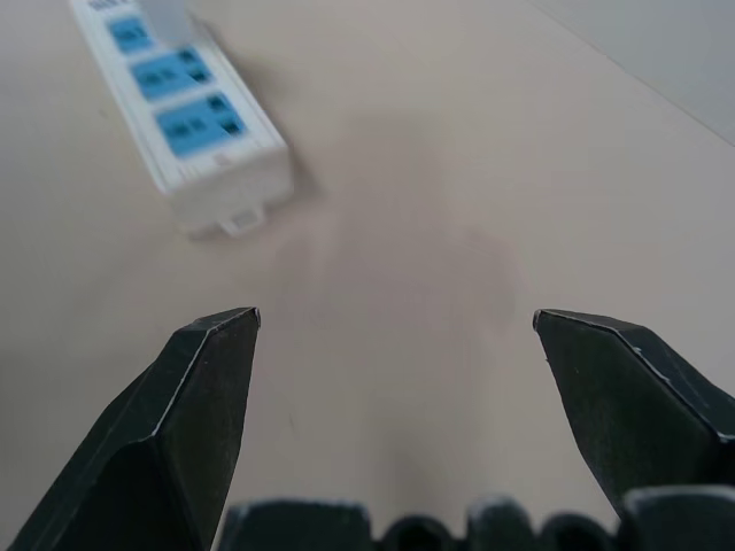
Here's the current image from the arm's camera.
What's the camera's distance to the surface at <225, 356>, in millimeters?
82mm
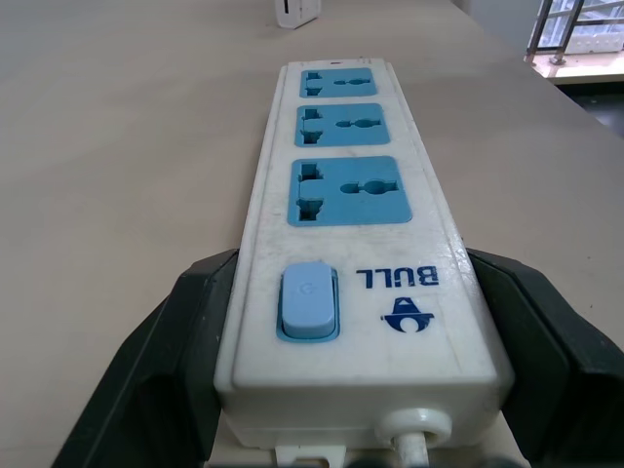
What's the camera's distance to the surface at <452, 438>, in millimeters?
82mm
